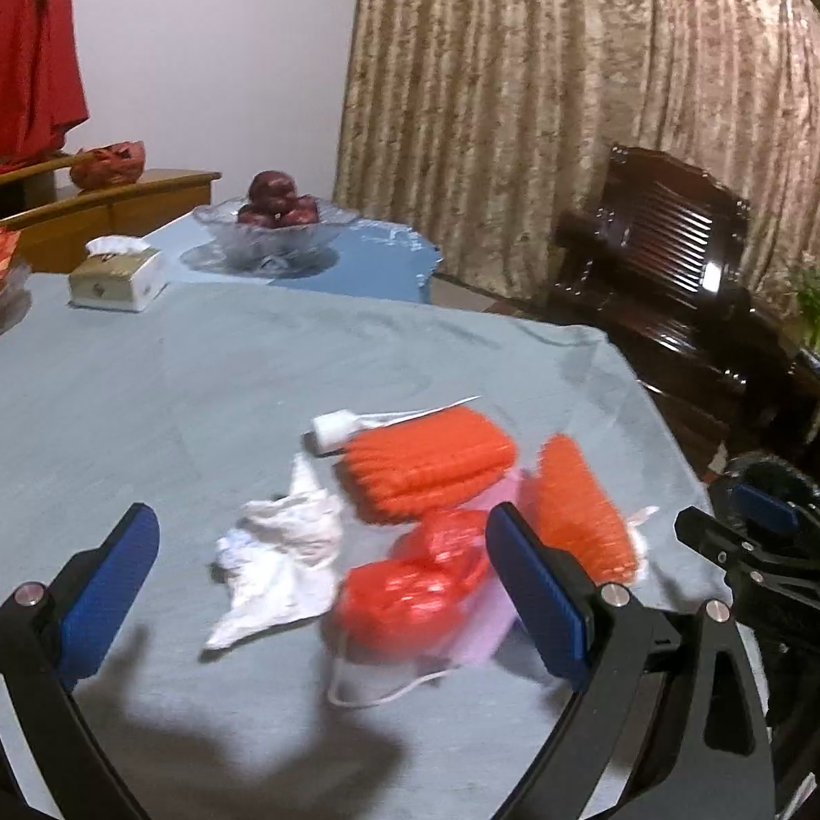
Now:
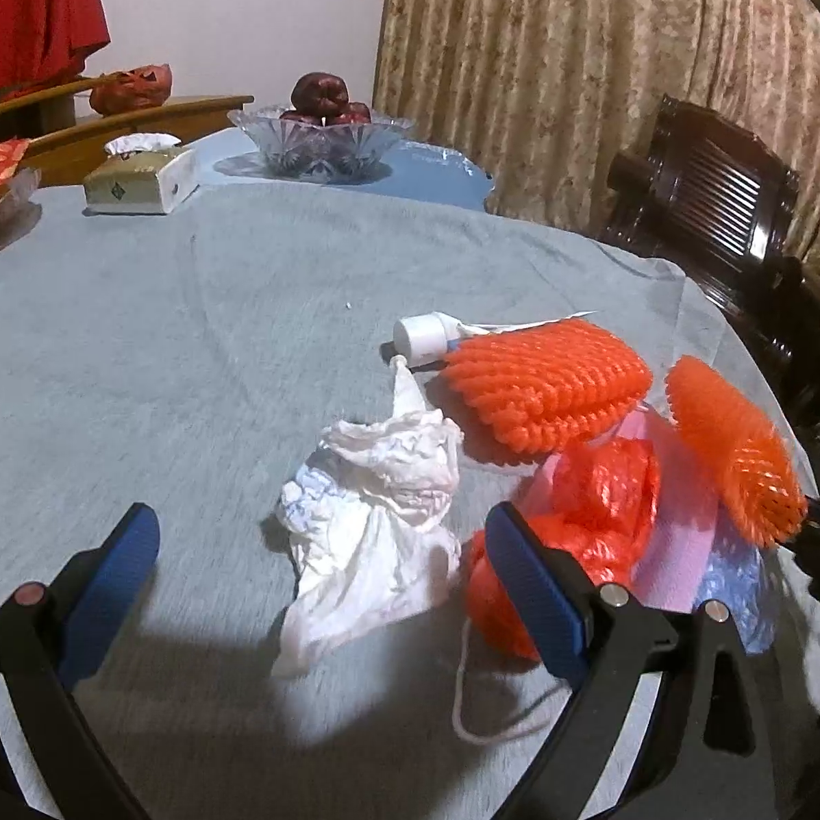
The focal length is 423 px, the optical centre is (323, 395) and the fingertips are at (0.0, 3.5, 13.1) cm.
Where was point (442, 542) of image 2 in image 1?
[325, 577]
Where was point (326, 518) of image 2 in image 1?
[247, 560]
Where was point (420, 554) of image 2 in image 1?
[307, 584]
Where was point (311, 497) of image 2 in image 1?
[236, 547]
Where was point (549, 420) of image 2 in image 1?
[415, 492]
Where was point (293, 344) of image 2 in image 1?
[236, 435]
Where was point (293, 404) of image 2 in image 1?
[232, 483]
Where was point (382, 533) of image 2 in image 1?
[285, 571]
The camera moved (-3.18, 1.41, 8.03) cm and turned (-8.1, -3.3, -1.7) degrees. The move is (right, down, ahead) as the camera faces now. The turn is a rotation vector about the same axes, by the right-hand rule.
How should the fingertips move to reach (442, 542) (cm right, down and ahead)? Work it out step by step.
Same point in image 1: (325, 577)
Lens distortion: too large to triangulate
Estimated depth ≈ 14.2 cm
Right of the camera ≈ 4.3 cm
Down from the camera ≈ 5.3 cm
Offset = (right, down, depth) - fingertips = (4.3, 5.3, 14.2) - (0.0, 3.5, 13.1) = (4.3, 1.8, 1.1) cm
Between the fingers? no
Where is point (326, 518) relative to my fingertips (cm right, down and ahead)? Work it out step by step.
Same point in image 1: (247, 560)
Lens distortion: too large to triangulate
Estimated depth ≈ 13.9 cm
Right of the camera = (x - centre x) * depth / focal length = (326 - 323) * 13.9 / 423 = 0.1 cm
Down from the camera = (y - centre y) * depth / focal length = (518 - 395) * 13.9 / 423 = 4.0 cm
Offset = (right, down, depth) - fingertips = (0.1, 4.0, 13.9) - (0.0, 3.5, 13.1) = (0.1, 0.5, 0.8) cm
Between the fingers? maybe
